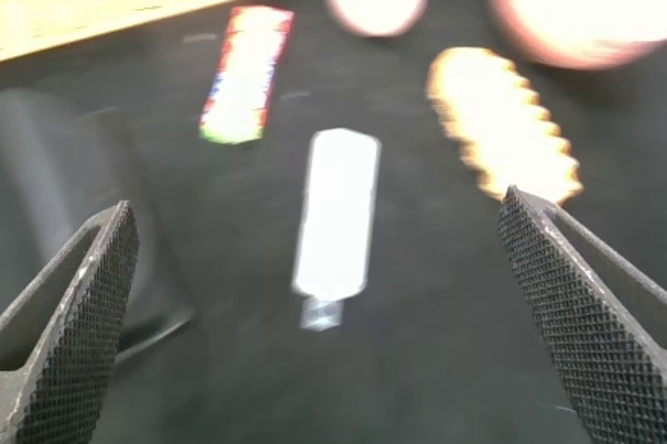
Q: Edge to edge, how wide is the cutlery box? (in centimetres)
A: 5.1 centimeters
Q: Give me the depth of the cutlery box. (in centimetres)
A: 33.4 centimeters
